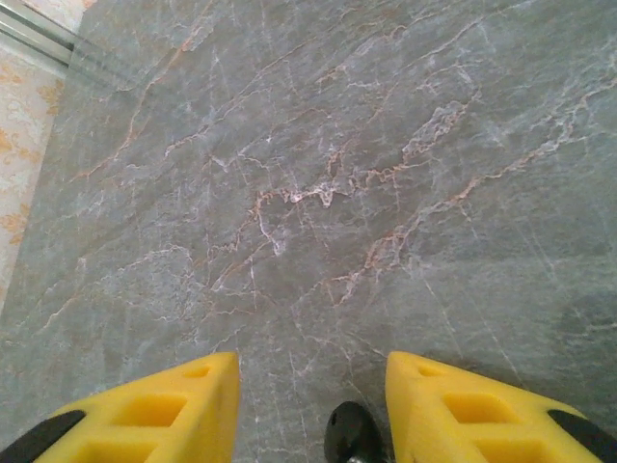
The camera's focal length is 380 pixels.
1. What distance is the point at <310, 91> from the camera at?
14.4 centimeters
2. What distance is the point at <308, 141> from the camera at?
13.9 centimeters
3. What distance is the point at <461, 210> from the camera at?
10.0 centimeters
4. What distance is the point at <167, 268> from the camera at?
17.2 centimeters
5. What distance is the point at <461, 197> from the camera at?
10.0 centimeters
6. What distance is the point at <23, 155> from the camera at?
38.2 centimeters
